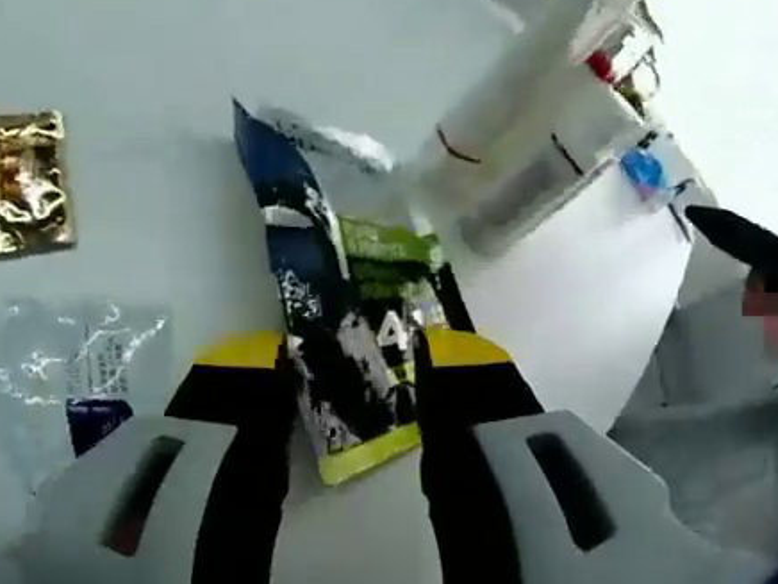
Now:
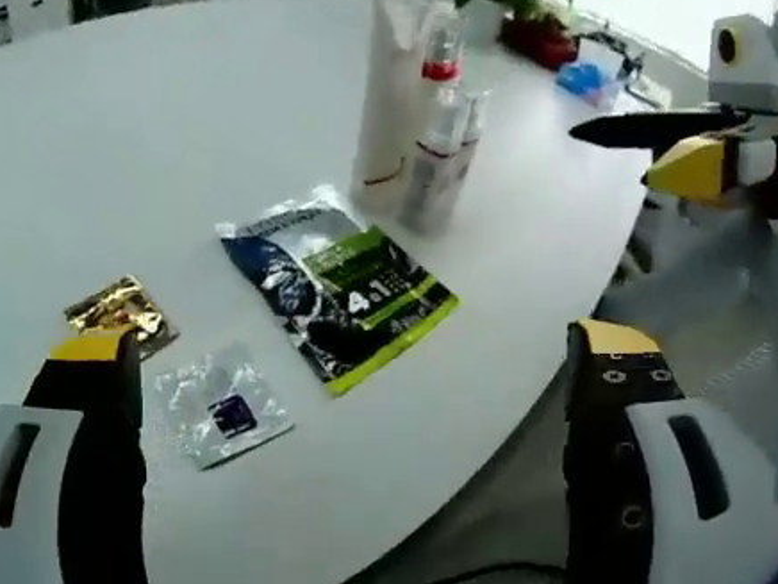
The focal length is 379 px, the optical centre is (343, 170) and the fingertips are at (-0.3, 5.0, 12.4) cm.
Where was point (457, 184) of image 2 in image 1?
[549, 214]
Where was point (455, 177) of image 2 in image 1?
[559, 207]
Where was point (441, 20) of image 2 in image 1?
[635, 15]
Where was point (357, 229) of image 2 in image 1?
[410, 223]
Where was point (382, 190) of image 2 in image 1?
[462, 172]
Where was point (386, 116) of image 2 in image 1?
[510, 89]
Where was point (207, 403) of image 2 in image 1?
[70, 393]
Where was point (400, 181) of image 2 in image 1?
[491, 176]
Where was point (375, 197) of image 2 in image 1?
[451, 178]
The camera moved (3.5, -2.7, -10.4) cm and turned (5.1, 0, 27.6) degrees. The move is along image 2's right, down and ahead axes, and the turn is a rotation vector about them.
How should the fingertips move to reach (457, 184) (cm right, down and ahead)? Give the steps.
Same point in image 1: (549, 214)
Lens distortion: too large to triangulate
Depth by eye ≈ 31.0 cm
Right of the camera ≈ 9.6 cm
Down from the camera ≈ 1.2 cm
Offset = (right, down, depth) − fingertips = (9.6, 1.2, 31.0) − (-0.3, 5.0, 12.4) = (9.9, -3.8, 18.6) cm
If I closed now, would that point be between the fingertips? no
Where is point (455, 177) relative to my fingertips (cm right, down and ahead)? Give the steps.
Same point in image 1: (559, 207)
Lens distortion: too large to triangulate
Depth by eye ≈ 29.9 cm
Right of the camera ≈ 9.1 cm
Down from the camera ≈ 0.6 cm
Offset = (right, down, depth) − fingertips = (9.1, 0.6, 29.9) − (-0.3, 5.0, 12.4) = (9.4, -4.4, 17.5) cm
If I closed now, would that point be between the fingertips? no
